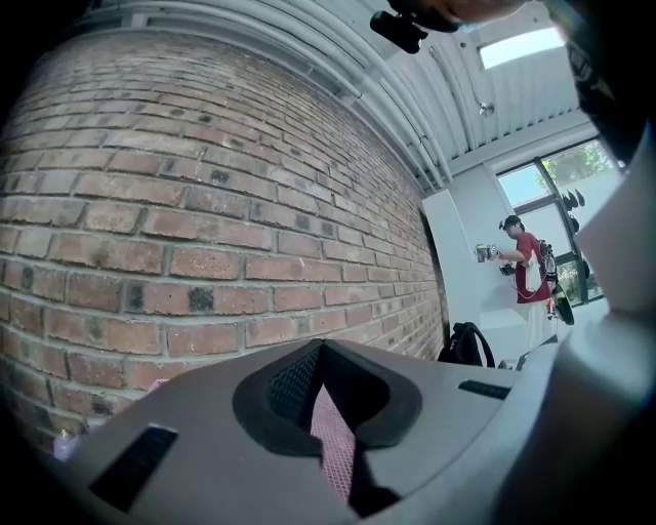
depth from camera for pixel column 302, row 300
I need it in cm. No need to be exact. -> Pixel column 302, row 300 appears at a camera distance of 32 centimeters.
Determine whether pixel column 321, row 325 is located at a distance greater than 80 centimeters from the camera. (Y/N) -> N.
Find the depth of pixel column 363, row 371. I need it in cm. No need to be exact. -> The camera is separated from pixel column 363, row 371 by 7 centimeters.
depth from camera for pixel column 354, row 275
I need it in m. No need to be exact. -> From where the picture was taken, pixel column 354, row 275 is about 0.44 meters away.
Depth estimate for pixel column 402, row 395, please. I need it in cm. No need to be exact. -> Seen from the camera, pixel column 402, row 395 lies at a depth of 4 centimeters.
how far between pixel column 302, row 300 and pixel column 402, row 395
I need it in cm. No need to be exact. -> Measured point to point, pixel column 302, row 300 and pixel column 402, row 395 are 28 centimeters apart.
